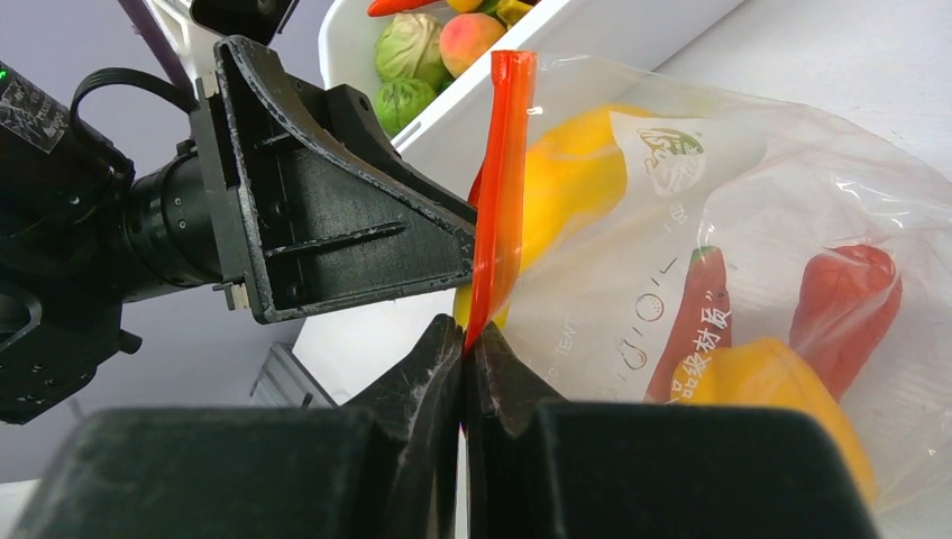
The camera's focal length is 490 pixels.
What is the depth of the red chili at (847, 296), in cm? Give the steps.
Actual size ≈ 8.3 cm
Edge pixels: (805, 359), (880, 250)
Apparent size = √((880 - 805)² + (359 - 250)²) = 132 px
Distance = focal length × actual size / apparent size = 490 × 8.3 / 132 = 30.8 cm
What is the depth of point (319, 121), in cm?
21.8
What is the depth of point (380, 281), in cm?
17.2
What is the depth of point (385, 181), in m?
0.168
